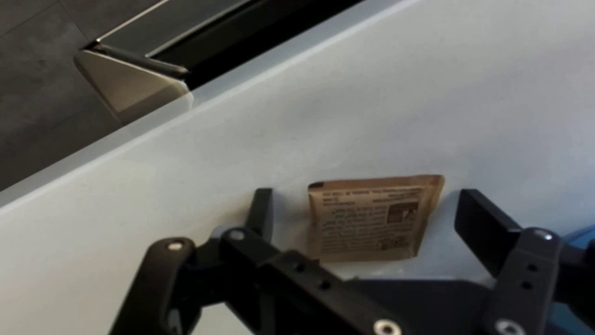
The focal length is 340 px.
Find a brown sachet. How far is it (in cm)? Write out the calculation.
Location: (372, 218)
Edges: (311, 222), (429, 216)
Size in pixels = sqrt((429 - 311)^2 + (222 - 216)^2) = 118 px
Real size ≈ 5.3 cm
Depth = focal length * real size / size in pixels = 340 * 5.3 / 118 = 15.3 cm
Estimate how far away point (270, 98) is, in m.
0.136
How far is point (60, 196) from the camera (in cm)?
15.2
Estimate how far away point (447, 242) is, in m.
0.176
